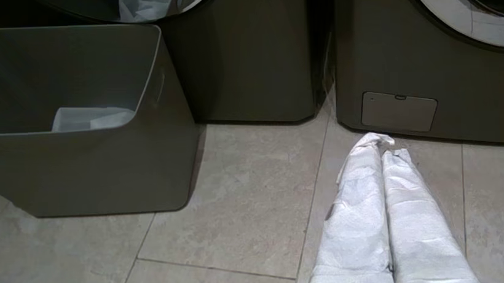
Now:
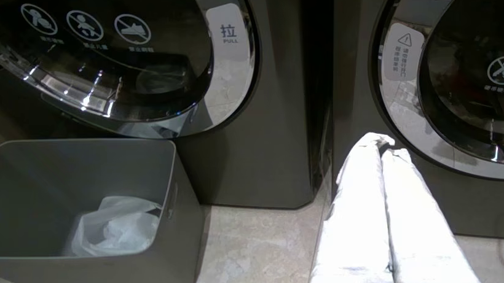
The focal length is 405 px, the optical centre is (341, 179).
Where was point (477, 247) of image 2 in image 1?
[498, 156]
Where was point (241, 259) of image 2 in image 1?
[240, 174]
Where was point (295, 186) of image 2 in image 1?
[296, 90]
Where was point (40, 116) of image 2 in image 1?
[9, 0]
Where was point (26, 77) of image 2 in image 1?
out of view
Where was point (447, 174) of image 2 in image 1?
[463, 50]
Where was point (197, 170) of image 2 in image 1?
[187, 70]
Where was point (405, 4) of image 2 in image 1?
out of view
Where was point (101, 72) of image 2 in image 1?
out of view
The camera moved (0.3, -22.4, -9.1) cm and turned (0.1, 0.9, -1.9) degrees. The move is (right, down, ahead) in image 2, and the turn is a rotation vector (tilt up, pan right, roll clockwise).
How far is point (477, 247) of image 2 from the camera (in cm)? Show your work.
In image 1: (498, 156)
Lens distortion: small
With the camera's turn undone = (498, 156) rotated by (-0.1, -0.9, 1.9) degrees = (491, 162)
Parallax in y = 162 - 247 = -85 px
Pixels from centre = 162 - 179 = -17 px
Depth = (focal length × move down - pixels from centre × move ahead) / parallax = (405 × (-22.4) - (-17) × (-9.1)) / (-85) = (-9072 - 154.7) / (-85) = -9226.7 / (-85) = 108.5 cm
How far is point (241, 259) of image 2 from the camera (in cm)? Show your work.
In image 1: (240, 174)
Lens distortion: small
With the camera's turn undone = (240, 174) rotated by (-0.1, -0.9, 1.9) degrees = (233, 171)
Parallax in y = 171 - 259 = -88 px
Pixels from centre = 171 - 179 = -8 px
Depth = (focal length × move down - pixels from centre × move ahead) / parallax = (405 × (-22.4) - (-8) × (-9.1)) / (-88) = (-9072 - 72.8) / (-88) = -9144.8 / (-88) = 103.9 cm
